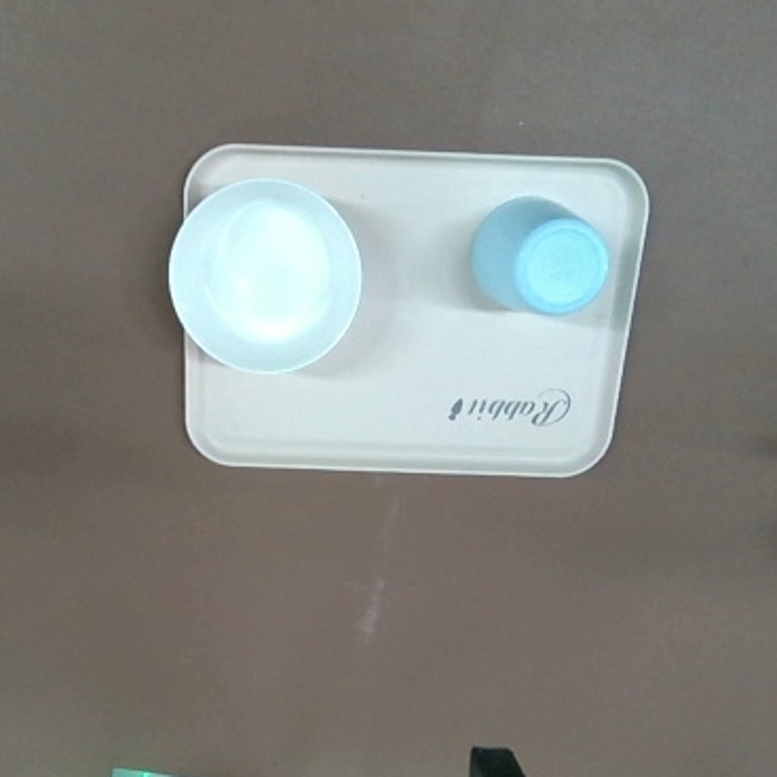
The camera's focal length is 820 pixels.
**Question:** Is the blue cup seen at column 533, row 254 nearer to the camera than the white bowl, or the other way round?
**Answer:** blue cup

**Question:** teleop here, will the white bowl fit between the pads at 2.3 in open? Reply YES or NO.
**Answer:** NO

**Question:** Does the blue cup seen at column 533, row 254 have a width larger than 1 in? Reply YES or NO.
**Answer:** YES

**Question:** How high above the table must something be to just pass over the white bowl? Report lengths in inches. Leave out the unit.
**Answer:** 2.0

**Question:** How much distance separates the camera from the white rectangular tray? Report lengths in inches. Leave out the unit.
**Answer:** 23.1

